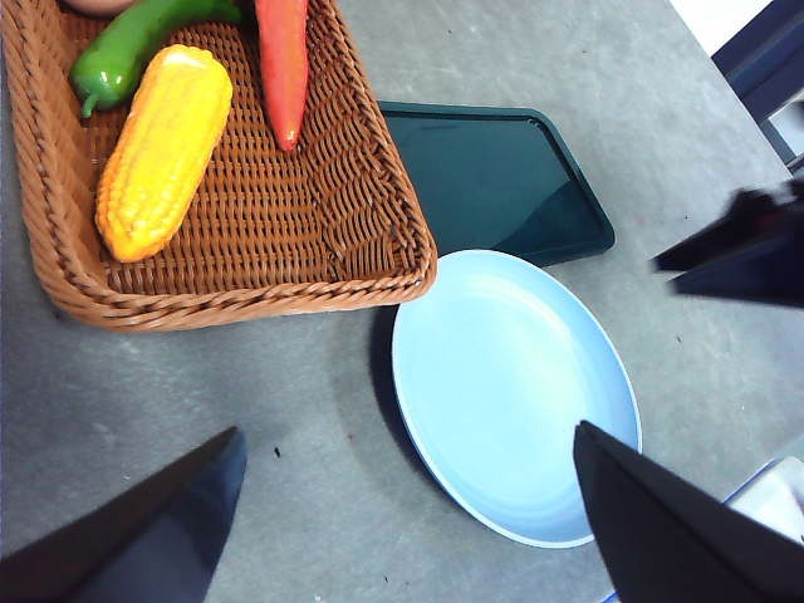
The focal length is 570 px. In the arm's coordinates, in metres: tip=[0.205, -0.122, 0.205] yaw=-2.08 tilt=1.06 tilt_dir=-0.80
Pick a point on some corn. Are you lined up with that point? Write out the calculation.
Corn: pixel (165, 151)
Going straight down, the gripper lands at: (229, 589)
Gap right in the image: about -0.078 m
Gap up in the image: about 0.180 m
Image right, in the arm's axes = (cos(yaw), sin(yaw)) = (cos(-2.08), sin(-2.08)) = (-0.487, -0.873)
Image up, in the arm's axes = (-sin(yaw), cos(yaw)) = (0.873, -0.487)
Move = gap right * image right + gap up * image up = -0.078 * (-0.487, -0.873) + 0.180 * (0.873, -0.487) = (0.195, -0.020) m
Target = tip + move = (0.205, -0.122) + (0.195, -0.020) = (0.400, -0.142) m
Length of the move = sqrt(0.195^2 + (-0.020)^2) = 0.196 m
Lined up (within 0.02 m)? 0.196 >= 0.02, so no
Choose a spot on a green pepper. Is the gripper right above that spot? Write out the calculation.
Green pepper: pixel (126, 50)
Going straight down, the gripper lands at: (229, 589)
Gap right in the image: about -0.115 m
Gap up in the image: about 0.254 m
Image right, in the arm's axes = (cos(yaw), sin(yaw)) = (cos(-2.08), sin(-2.08)) = (-0.487, -0.873)
Image up, in the arm's axes = (-sin(yaw), cos(yaw)) = (0.873, -0.487)
Move = gap right * image right + gap up * image up = -0.115 * (-0.487, -0.873) + 0.254 * (0.873, -0.487) = (0.278, -0.023) m
Target = tip + move = (0.205, -0.122) + (0.278, -0.023) = (0.483, -0.145) m
Length of the move = sqrt(0.278^2 + (-0.023)^2) = 0.279 m
Lined up (within 0.02 m)? 0.279 >= 0.02, so no
